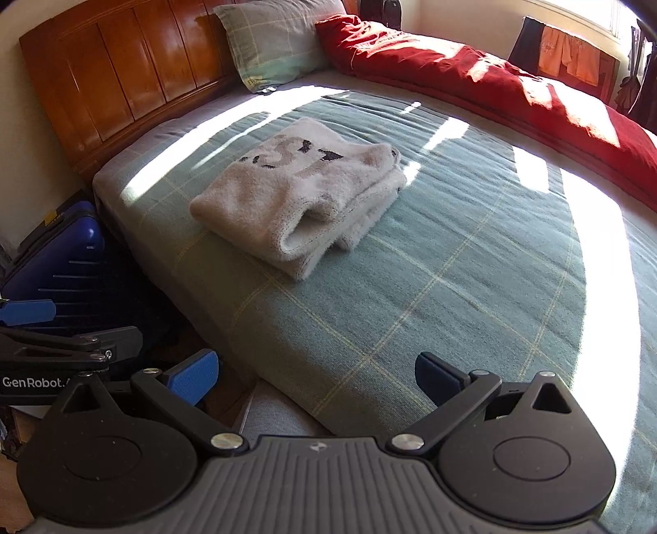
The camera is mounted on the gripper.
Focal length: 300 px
[INFO] straight-line distance the spot at (557, 199) to the spot at (352, 224) (inches): 18.4
[INFO] straight-line distance the spot at (133, 317) to the spot at (493, 153) (inches): 39.3
[INFO] straight-line distance the spot at (87, 127) to the spot at (85, 310) (inches): 20.7
[INFO] lens-to-spot at (557, 199) distance (inches): 18.6
[INFO] distance camera to the spot at (87, 127) (inches): 24.0
[INFO] nearer the camera, the spot at (352, 224) or the spot at (334, 127): spot at (352, 224)
[INFO] the spot at (85, 310) camera range (inches): 23.1
